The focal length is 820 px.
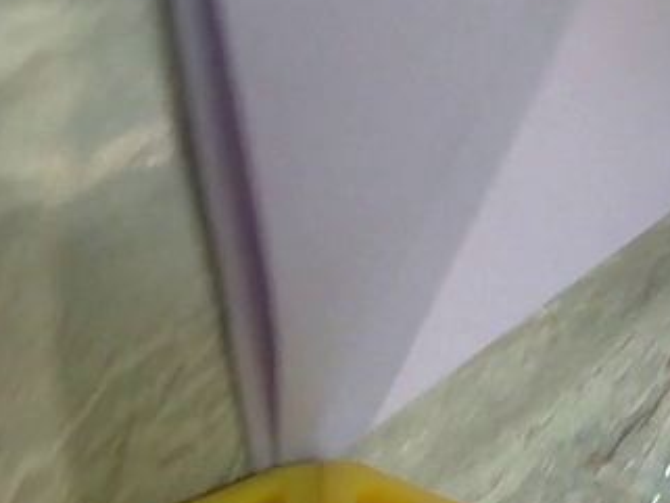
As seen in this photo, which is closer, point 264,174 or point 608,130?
point 264,174

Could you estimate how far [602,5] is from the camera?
101mm

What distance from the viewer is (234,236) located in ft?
0.245

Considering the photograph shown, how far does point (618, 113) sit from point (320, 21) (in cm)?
5.7

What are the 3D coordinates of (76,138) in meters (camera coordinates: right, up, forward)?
(-0.020, 0.009, 0.061)

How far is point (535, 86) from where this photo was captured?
0.322 feet

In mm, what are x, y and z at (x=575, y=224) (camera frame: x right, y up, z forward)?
(33, 4, 116)

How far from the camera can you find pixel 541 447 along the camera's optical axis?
0.133m

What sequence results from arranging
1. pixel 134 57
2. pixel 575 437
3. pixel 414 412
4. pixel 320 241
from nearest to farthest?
pixel 134 57
pixel 320 241
pixel 414 412
pixel 575 437

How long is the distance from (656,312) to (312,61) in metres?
0.097

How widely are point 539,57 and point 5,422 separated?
0.229 feet

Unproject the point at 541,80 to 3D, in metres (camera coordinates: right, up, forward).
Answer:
(0.025, 0.021, 0.098)

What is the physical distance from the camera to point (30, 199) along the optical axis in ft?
0.197

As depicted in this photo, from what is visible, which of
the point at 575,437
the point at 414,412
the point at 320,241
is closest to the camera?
the point at 320,241

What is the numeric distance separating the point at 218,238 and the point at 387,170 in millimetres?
21

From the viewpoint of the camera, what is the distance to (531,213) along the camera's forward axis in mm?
107

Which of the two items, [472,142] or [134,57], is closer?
[134,57]

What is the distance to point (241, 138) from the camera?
0.233 ft

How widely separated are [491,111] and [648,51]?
3.4cm

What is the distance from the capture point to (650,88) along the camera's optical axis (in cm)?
11.7

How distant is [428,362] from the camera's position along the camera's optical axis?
4.06 inches

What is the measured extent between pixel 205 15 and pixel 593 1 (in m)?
0.056

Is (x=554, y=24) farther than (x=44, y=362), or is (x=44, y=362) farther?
(x=554, y=24)
